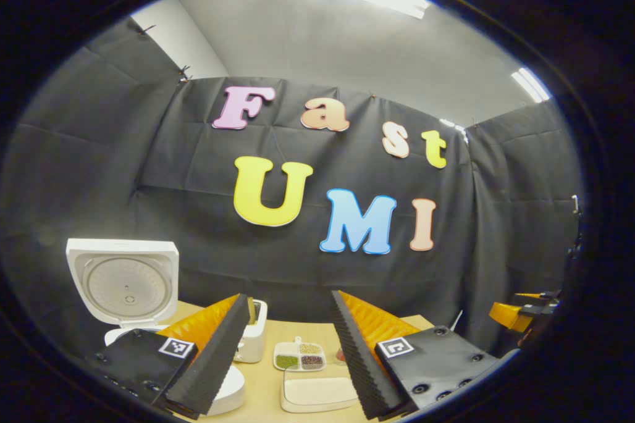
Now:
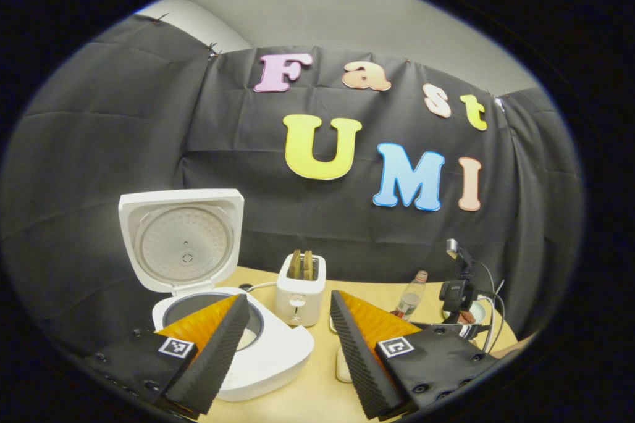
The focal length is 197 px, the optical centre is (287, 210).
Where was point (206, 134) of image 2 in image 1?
[160, 169]
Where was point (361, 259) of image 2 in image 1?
[308, 302]
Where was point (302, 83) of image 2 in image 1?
[260, 121]
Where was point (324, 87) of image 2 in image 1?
[281, 126]
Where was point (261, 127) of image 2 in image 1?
[213, 167]
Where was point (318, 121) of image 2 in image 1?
[269, 164]
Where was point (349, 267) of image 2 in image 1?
[294, 310]
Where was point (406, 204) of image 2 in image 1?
[353, 249]
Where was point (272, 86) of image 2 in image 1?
[230, 123]
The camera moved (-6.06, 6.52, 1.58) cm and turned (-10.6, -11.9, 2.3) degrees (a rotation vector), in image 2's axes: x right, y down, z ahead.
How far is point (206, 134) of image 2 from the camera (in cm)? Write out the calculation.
In image 1: (160, 169)
Lens distortion: too large to triangulate
Depth by eye ≈ 92.4 cm
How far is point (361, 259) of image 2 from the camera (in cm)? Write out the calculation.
In image 1: (308, 302)
Lens distortion: too large to triangulate
Depth by eye ≈ 91.4 cm
